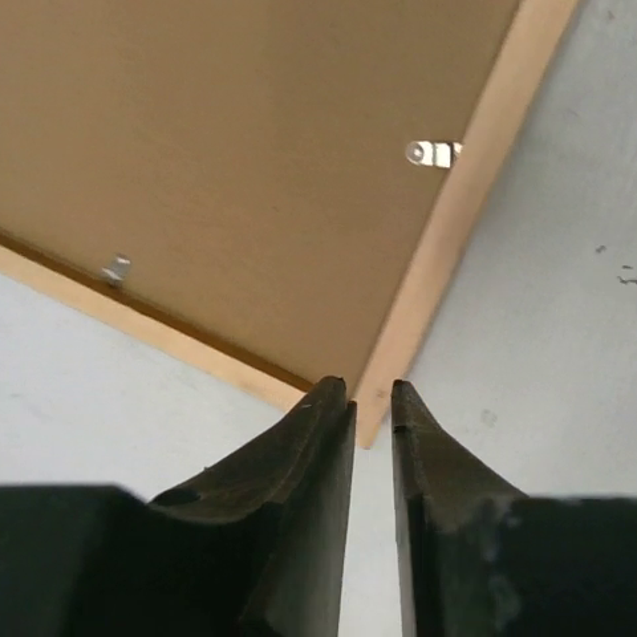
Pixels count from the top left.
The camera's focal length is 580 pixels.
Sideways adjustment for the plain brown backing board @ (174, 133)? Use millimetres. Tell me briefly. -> Maybe 82 mm to the left.
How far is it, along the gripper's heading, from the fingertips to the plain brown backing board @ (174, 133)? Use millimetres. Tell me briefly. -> About 121 mm along the axis.
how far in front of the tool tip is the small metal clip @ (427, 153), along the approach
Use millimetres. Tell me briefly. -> 96 mm more.
